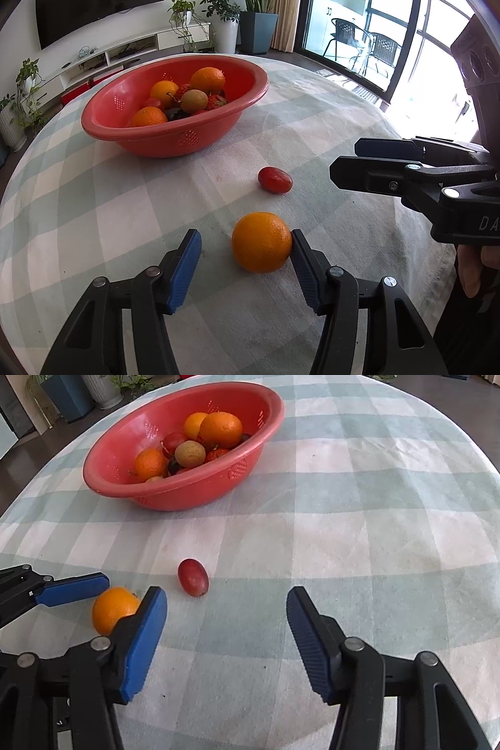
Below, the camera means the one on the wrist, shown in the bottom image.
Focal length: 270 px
the red fruit located at column 194, row 577 camera distance	174 millimetres
the red fruit located at column 194, row 577 width, estimated	19 millimetres
the round table located at column 399, row 504 depth	180 millimetres
